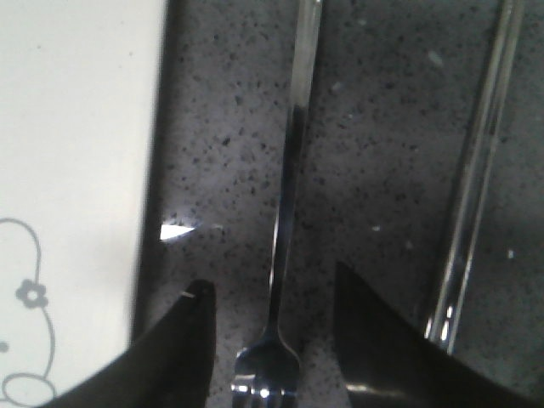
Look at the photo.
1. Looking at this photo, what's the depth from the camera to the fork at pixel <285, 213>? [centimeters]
Around 16.0 cm
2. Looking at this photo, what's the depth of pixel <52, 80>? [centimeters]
Around 15.4 cm
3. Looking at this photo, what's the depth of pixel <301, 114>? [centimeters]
Around 15.7 cm
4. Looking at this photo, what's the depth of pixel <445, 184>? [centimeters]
Around 16.0 cm
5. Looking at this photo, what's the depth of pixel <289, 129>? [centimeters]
Around 15.7 cm
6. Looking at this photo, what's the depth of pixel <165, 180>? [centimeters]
Around 15.8 cm
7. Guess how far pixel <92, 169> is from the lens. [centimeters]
Around 15.6 cm
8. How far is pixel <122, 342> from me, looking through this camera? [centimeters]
Around 15.8 cm
